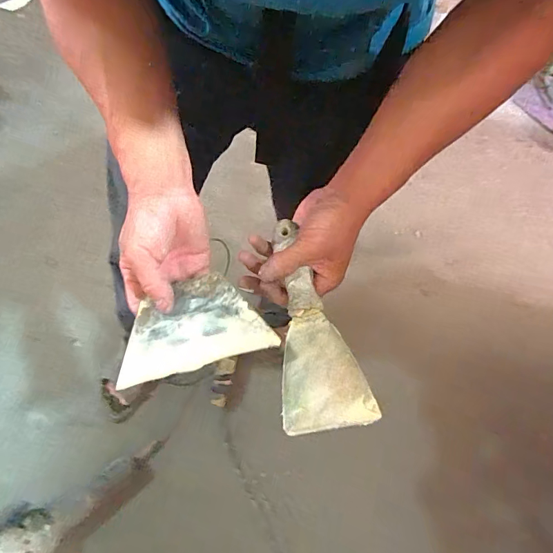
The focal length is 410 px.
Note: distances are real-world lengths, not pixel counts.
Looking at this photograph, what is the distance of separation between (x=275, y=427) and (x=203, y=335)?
0.653m

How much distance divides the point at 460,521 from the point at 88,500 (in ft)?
2.479

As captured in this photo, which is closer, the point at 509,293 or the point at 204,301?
the point at 204,301

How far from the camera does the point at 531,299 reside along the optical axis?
1.248 meters

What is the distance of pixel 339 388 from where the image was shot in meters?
0.351

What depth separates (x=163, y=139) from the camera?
0.344 meters

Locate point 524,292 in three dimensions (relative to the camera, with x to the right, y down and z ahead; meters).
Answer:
(0.673, 0.039, 1.265)

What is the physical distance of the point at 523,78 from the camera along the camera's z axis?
362 millimetres

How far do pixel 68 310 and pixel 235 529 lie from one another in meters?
0.622

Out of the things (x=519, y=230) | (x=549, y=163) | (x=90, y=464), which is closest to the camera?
(x=90, y=464)

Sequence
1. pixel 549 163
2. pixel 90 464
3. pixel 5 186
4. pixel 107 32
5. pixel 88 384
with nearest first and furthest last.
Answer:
pixel 107 32 → pixel 90 464 → pixel 88 384 → pixel 5 186 → pixel 549 163

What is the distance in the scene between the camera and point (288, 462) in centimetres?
91.7

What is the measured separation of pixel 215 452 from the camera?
905 mm

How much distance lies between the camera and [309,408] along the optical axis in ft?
1.144

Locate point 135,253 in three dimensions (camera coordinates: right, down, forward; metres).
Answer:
(-0.124, -0.021, 0.340)

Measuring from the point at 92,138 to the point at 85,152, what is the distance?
0.070m

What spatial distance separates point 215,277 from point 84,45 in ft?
0.763

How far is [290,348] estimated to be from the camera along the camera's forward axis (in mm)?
375

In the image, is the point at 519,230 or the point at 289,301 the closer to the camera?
the point at 289,301

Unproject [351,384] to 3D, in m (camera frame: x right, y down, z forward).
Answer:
(0.056, 0.087, 0.351)

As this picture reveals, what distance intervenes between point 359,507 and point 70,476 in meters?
0.606

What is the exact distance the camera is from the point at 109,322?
0.966 meters

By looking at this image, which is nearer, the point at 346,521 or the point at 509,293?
the point at 346,521
